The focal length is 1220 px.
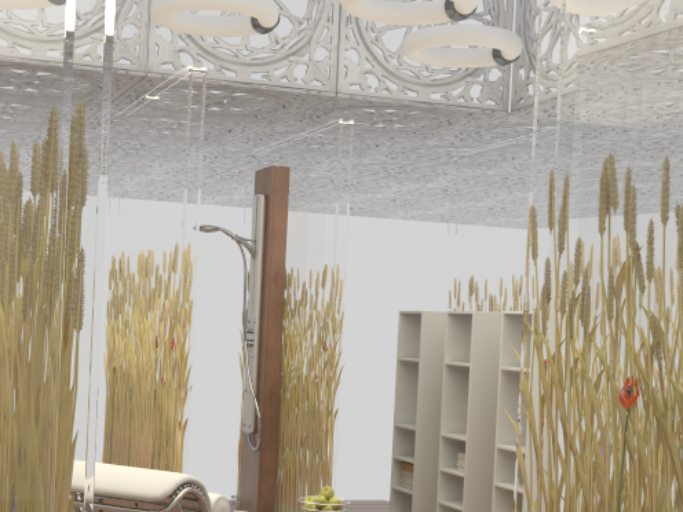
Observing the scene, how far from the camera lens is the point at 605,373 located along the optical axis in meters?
2.74

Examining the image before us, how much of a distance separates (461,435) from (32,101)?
19.0ft

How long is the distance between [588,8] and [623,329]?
2.49 ft

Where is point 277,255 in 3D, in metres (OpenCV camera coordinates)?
(-0.43, 0.00, 8.25)

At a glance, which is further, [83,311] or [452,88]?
[452,88]

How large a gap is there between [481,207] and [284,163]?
1370 mm

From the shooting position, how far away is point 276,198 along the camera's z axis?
826cm

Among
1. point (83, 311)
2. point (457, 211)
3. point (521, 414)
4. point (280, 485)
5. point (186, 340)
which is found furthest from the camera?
point (457, 211)

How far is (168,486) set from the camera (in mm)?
3920

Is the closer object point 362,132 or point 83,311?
point 83,311

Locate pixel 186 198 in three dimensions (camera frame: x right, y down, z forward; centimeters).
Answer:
(-77, -29, 609)

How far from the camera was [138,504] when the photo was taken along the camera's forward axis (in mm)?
4241

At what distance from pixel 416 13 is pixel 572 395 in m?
4.26

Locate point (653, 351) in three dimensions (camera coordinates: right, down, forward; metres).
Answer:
(0.64, 0.20, 2.60)

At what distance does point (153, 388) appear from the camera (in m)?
6.43

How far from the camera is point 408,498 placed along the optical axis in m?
8.65

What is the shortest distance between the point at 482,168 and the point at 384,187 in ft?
13.8

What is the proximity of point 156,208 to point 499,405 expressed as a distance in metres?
2.38

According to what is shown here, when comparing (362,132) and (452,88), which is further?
(362,132)

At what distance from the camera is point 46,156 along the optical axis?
2281 millimetres

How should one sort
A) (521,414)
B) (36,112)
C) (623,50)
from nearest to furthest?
(36,112), (623,50), (521,414)

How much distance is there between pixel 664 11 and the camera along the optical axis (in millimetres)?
2662

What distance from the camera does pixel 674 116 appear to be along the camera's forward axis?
2602mm
